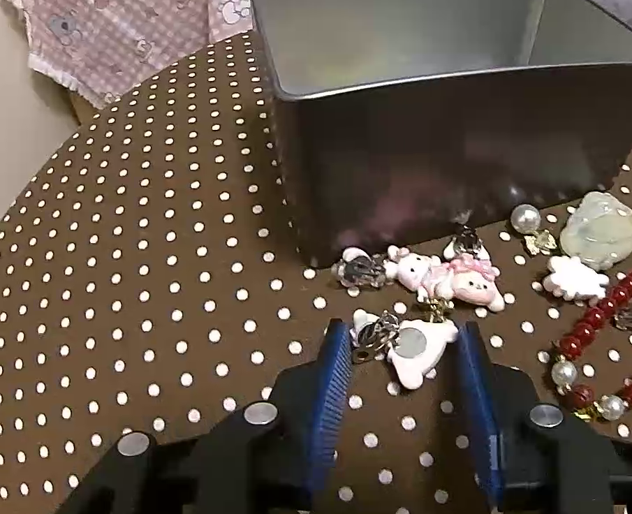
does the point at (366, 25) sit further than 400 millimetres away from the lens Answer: No.
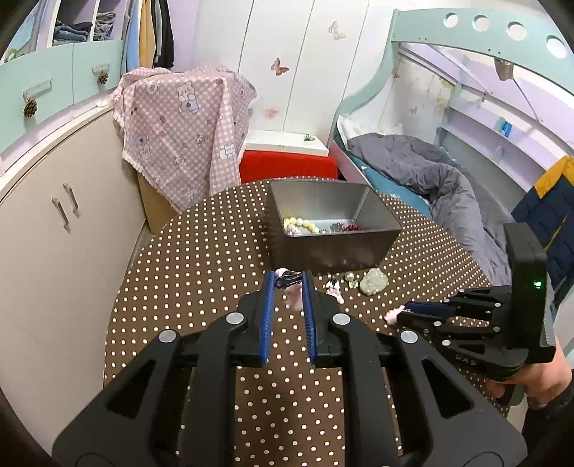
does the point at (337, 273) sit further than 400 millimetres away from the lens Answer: No.
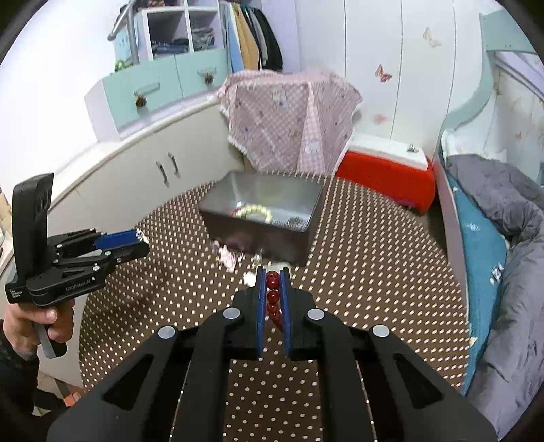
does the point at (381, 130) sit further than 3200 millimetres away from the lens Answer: No.
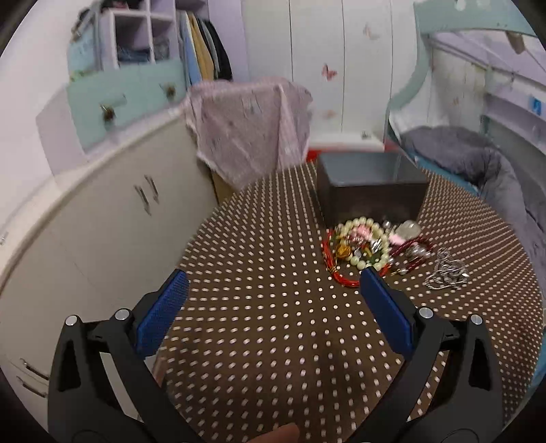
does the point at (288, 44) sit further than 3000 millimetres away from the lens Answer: No.
